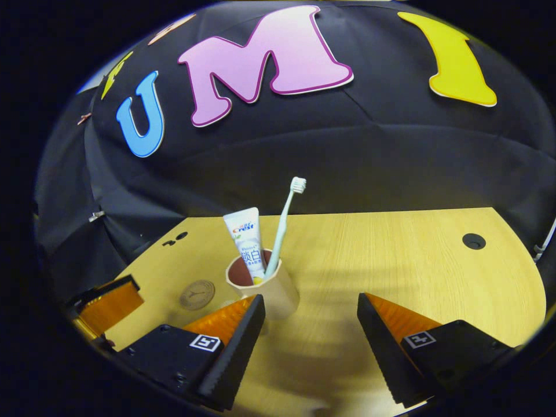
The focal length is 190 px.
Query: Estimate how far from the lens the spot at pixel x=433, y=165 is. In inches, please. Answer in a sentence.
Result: It's about 11 in away.
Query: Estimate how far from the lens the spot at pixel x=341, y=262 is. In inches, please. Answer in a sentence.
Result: It's about 12 in away.
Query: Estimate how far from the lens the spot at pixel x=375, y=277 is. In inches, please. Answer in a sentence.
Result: It's about 10 in away.
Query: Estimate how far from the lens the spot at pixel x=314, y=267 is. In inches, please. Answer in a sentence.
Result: It's about 13 in away.
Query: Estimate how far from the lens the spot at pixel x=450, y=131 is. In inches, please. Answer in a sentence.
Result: It's about 8 in away.
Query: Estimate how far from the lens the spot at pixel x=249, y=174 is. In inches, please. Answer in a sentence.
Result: It's about 18 in away.
